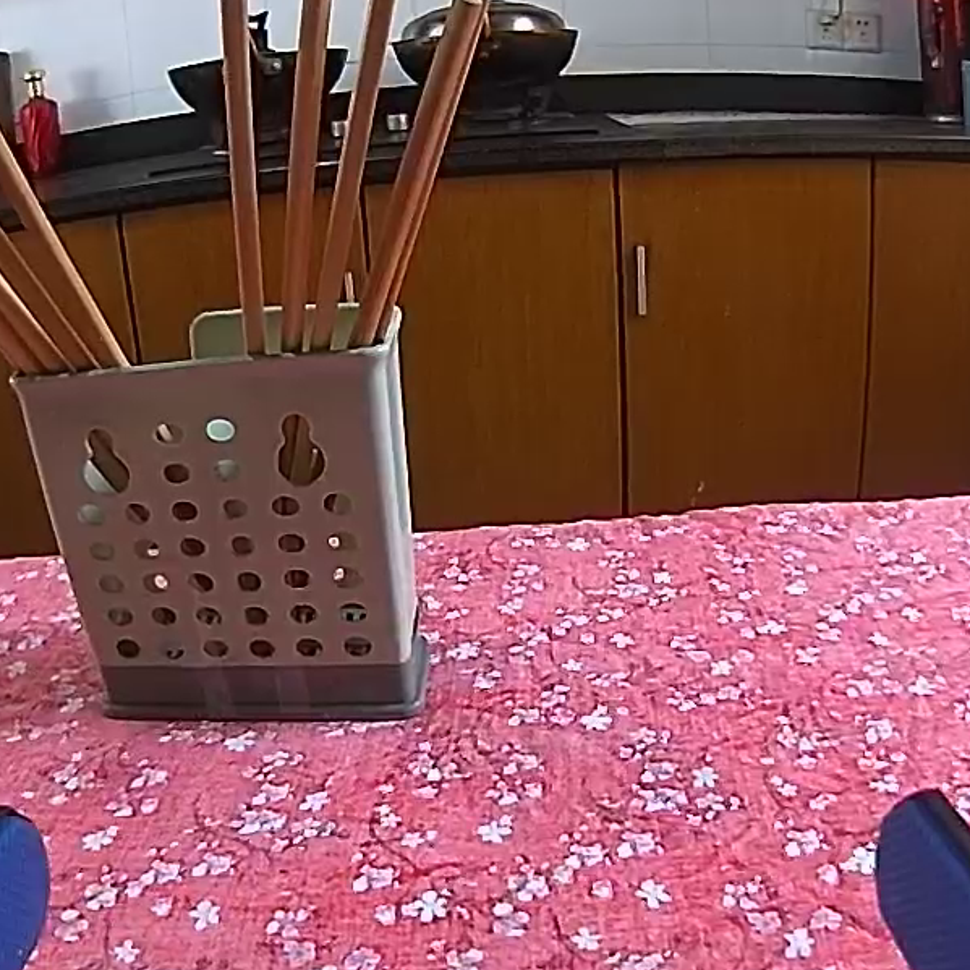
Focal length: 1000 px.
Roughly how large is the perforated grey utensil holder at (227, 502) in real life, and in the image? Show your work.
Physical size ≈ 15.2 cm
Opposite edges: (204, 314), (237, 717)
Apparent size = √((237 − 204)² + (717 − 314)²) = 404 px
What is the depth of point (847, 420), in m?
1.549
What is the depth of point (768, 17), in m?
1.778
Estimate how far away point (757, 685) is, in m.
0.362
